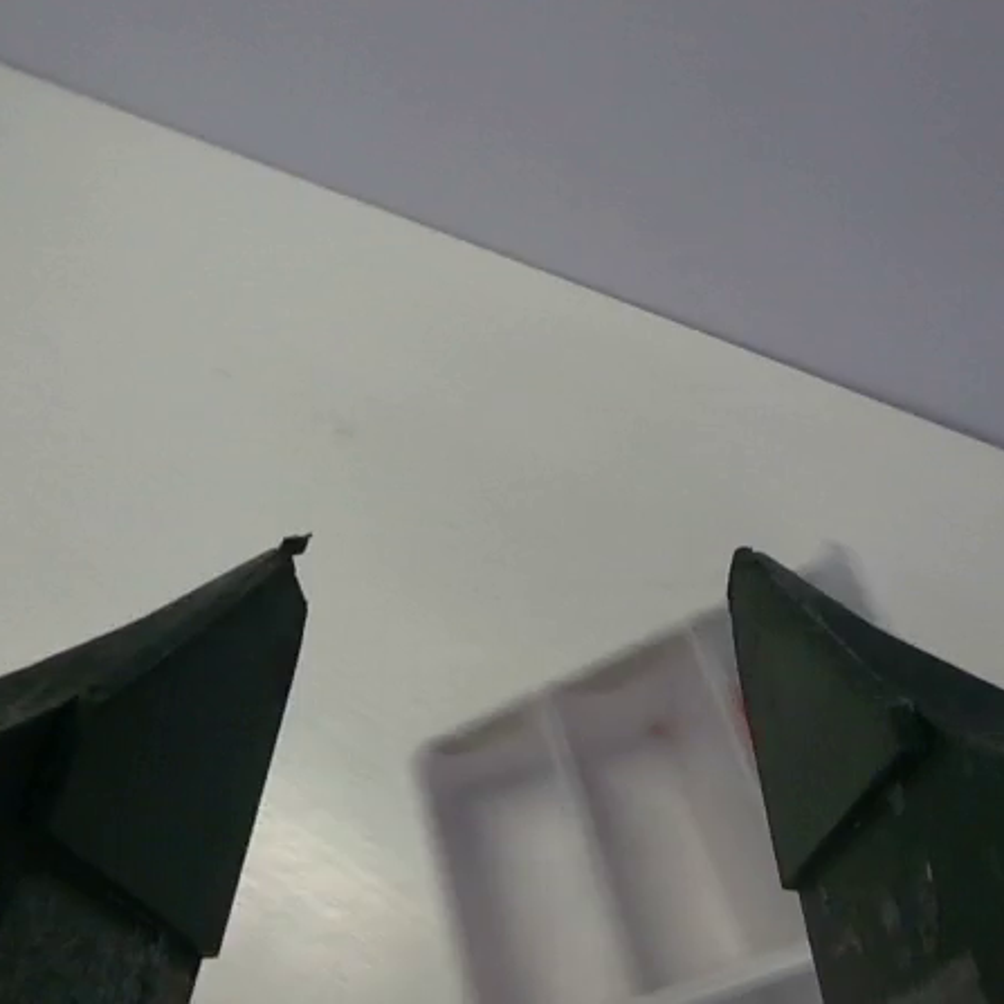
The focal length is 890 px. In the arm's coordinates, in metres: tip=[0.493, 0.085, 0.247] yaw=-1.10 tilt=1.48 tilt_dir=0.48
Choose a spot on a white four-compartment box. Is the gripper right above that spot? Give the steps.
White four-compartment box: pixel (600, 823)
Where the gripper would land: (545, 847)
Error right in the picture ≈ 0.021 m
Error up in the picture ≈ 0.008 m
Picture right, in the arm's axes = (cos(yaw), sin(yaw)) = (cos(-1.10), sin(-1.10)) = (0.454, -0.891)
Picture up, in the arm's axes = (-sin(yaw), cos(yaw)) = (0.891, 0.454)
Move = error right · picture right + error up · picture up = 0.021 · (0.454, -0.891) + 0.008 · (0.891, 0.454) = (0.017, -0.015) m
New position = tip + move = (0.493, 0.085) + (0.017, -0.015) = (0.510, 0.070) m
Distance to move = √(0.017² + (-0.015)²) = 0.023 m
Lined up (within 0.02 m)? 0.023 ≥ 0.02, so no
